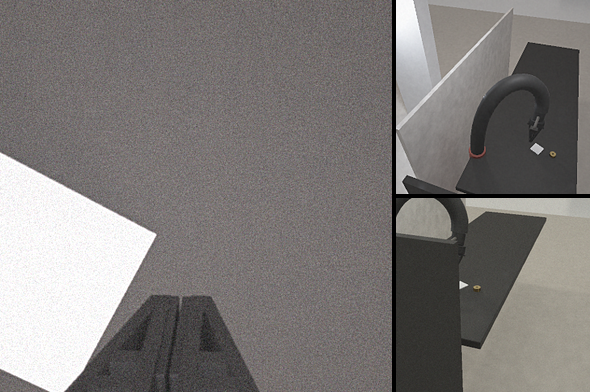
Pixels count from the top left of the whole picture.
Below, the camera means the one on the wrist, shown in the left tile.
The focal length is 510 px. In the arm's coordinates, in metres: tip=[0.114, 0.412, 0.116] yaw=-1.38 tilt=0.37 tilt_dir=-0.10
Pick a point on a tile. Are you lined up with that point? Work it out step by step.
Tile: at (32, 270)
Spot straight below the gripper: (179, 294)
Error right in the image ~ -0.041 m
Error up in the image ~ 0.008 m
Image right, in the arm's axes = (cos(yaw), sin(yaw)) = (cos(-1.38), sin(-1.38)) = (0.190, -0.982)
Image up, in the arm's axes = (-sin(yaw), cos(yaw)) = (0.982, 0.190)
Move = error right * image right + error up * image up = -0.041 * (0.190, -0.982) + 0.008 * (0.982, 0.190) = (0.000, 0.042) m
New position = tip + move = (0.114, 0.412) + (0.000, 0.042) = (0.114, 0.454) m
Distance to move = sqrt(0.000**2 + 0.042**2) = 0.042 m
Lined up (within 0.02 m)? 0.042 >= 0.02, so no
